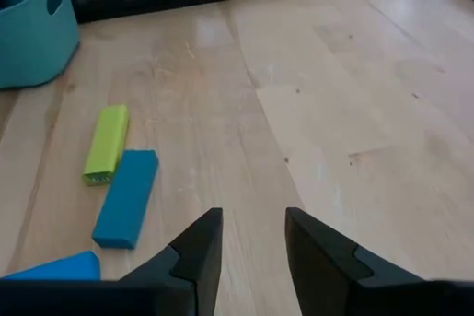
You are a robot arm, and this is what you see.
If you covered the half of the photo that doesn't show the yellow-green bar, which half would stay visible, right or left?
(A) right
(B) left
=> B
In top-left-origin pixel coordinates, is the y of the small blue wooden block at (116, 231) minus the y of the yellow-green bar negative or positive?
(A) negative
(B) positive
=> B
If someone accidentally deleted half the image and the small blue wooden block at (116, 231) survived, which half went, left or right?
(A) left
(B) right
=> B
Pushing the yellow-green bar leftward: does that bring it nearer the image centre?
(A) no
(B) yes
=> A
